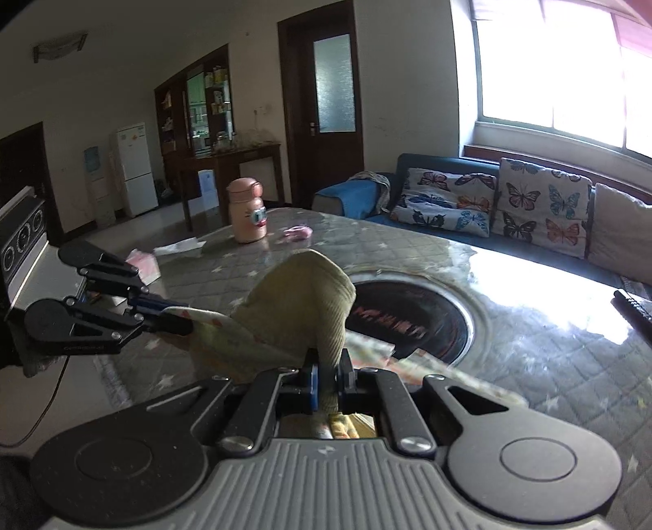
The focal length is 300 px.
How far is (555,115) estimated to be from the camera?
1708 mm

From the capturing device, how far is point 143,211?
4090 mm

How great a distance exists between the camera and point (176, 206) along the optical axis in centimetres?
418.8

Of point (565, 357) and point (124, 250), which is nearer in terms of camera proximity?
point (565, 357)

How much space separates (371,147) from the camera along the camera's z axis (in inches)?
87.52

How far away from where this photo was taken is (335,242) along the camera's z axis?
694 mm

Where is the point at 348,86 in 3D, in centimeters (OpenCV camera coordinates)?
(20.7, -181.3, 238.0)

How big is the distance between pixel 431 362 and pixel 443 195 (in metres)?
1.652

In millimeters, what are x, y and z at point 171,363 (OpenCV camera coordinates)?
(-213, 113, 368)

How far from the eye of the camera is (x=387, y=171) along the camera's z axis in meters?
2.211

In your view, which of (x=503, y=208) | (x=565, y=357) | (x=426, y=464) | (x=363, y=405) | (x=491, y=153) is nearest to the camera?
(x=426, y=464)

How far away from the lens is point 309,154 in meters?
2.920

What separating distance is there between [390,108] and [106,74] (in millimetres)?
4606

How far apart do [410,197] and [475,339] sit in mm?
1584

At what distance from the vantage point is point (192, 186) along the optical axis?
4066 mm

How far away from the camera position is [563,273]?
0.506 metres

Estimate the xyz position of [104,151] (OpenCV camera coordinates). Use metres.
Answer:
(-3.527, -2.080, 3.528)

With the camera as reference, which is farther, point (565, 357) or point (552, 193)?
point (552, 193)

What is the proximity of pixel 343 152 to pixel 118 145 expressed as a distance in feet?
11.277

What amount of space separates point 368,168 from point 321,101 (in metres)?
1.010

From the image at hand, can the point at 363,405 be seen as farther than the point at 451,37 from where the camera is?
No

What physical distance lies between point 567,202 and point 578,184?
0.425 ft

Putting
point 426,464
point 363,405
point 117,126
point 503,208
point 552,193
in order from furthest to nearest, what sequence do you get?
1. point 117,126
2. point 503,208
3. point 552,193
4. point 363,405
5. point 426,464
